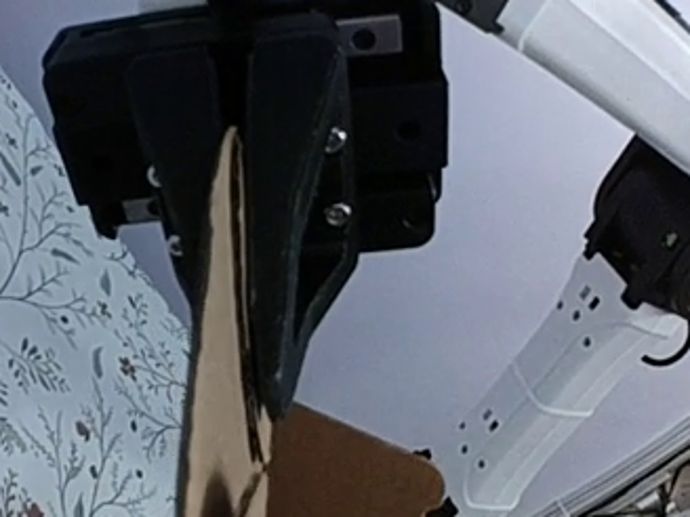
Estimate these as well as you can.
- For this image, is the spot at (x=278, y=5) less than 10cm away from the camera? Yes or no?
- no
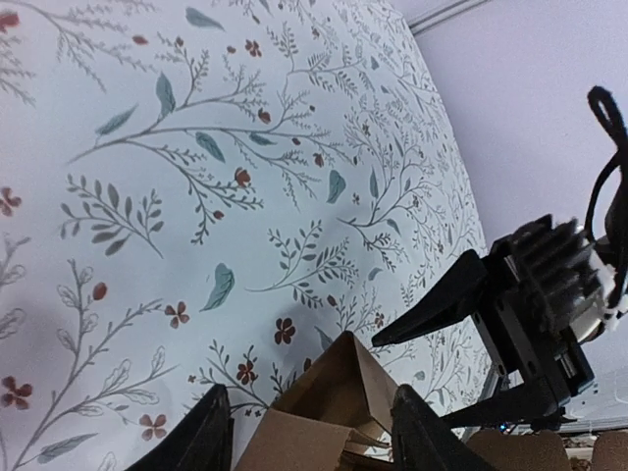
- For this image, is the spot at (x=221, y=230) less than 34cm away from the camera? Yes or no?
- yes
